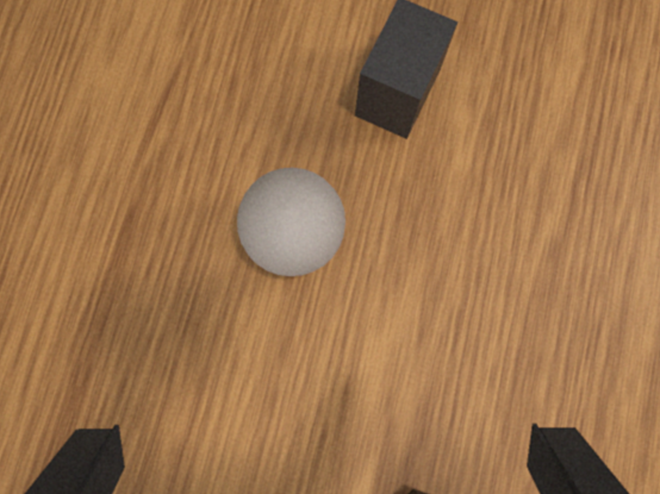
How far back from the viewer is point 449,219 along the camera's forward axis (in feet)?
0.884

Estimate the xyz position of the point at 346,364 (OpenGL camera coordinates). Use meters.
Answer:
(0.007, -0.049, -0.254)

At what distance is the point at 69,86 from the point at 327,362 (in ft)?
0.558

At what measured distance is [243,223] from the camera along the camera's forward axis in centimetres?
23.3

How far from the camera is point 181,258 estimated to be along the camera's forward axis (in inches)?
10.37

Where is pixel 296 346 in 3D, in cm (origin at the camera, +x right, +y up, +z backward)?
(-1.4, -4.2, -25.5)

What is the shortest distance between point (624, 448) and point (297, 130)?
0.191m

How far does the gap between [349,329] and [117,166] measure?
125mm

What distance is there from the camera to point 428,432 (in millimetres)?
248

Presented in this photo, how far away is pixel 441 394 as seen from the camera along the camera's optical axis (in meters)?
0.252

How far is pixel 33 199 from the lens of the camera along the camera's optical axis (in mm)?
269

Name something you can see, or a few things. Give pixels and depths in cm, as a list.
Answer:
- block [403,67]: 24.4 cm
- ball [291,222]: 22.4 cm

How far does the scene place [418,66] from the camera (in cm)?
24.4

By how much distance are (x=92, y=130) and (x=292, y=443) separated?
0.533ft

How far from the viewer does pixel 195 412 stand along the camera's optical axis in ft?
0.815
